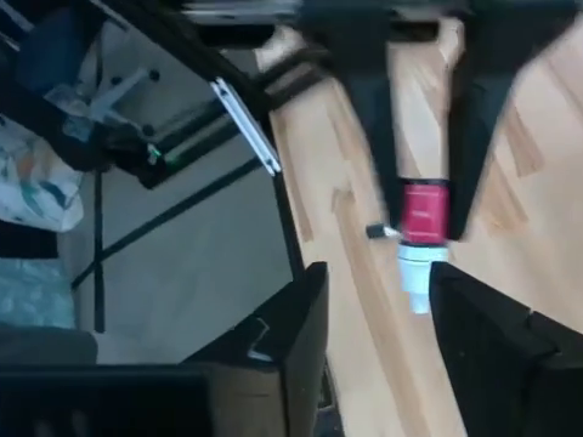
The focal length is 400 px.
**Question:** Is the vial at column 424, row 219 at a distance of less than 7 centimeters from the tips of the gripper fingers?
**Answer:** yes

